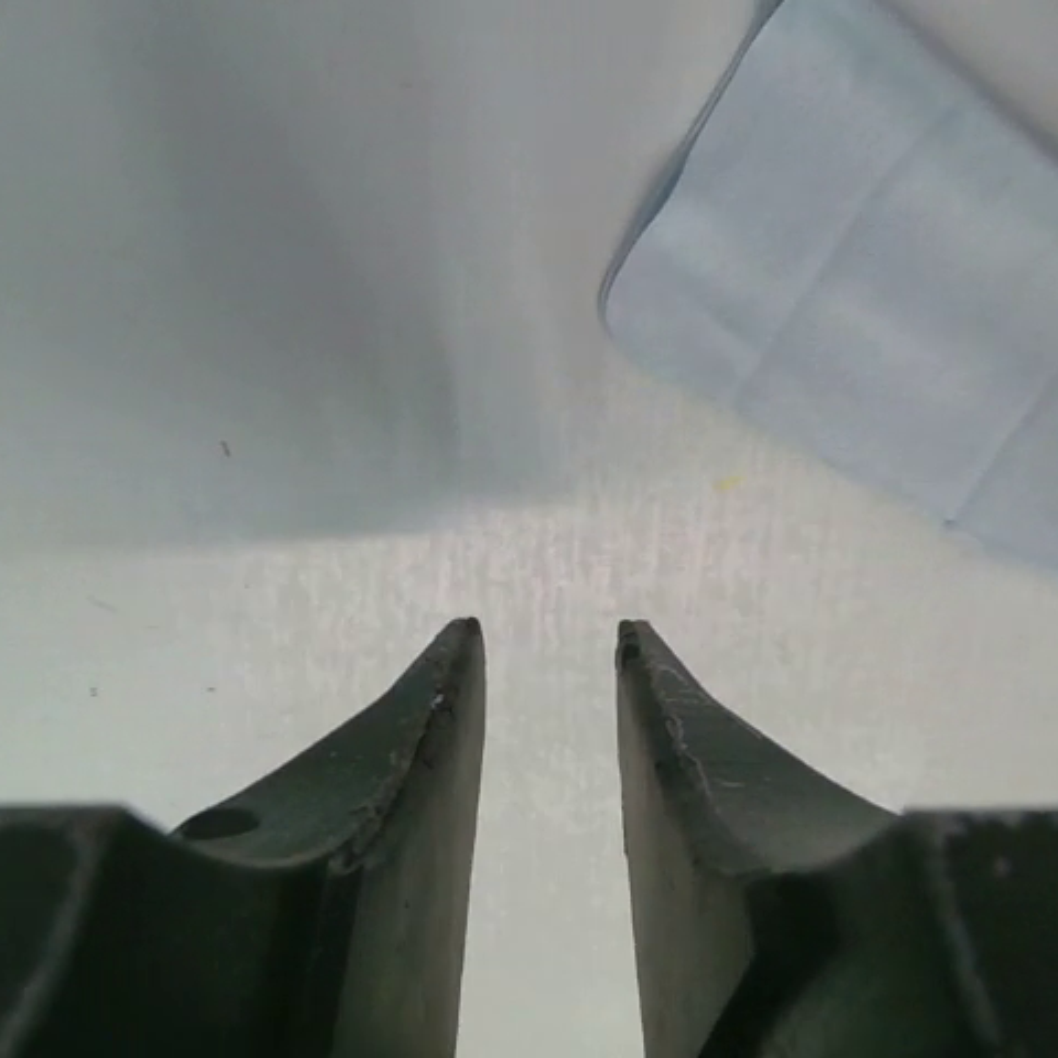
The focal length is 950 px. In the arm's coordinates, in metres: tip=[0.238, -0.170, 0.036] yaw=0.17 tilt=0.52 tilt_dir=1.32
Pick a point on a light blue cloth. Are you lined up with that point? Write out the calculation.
Light blue cloth: at (887, 285)
Going straight down, the gripper lands at: (512, 566)
Error right in the image ~ 0.068 m
Error up in the image ~ 0.048 m
Image right, in the arm's axes = (cos(yaw), sin(yaw)) = (cos(0.17), sin(0.17)) = (0.986, 0.169)
Image up, in the arm's axes = (-sin(yaw), cos(yaw)) = (-0.169, 0.986)
Move = error right * image right + error up * image up = 0.068 * (0.986, 0.169) + 0.048 * (-0.169, 0.986) = (0.059, 0.059) m
New position = tip + move = (0.238, -0.170) + (0.059, 0.059) = (0.297, -0.111) m
Length of the move = sqrt(0.059**2 + 0.059**2) = 0.083 m
Lined up (within 0.02 m)? 0.083 >= 0.02, so no
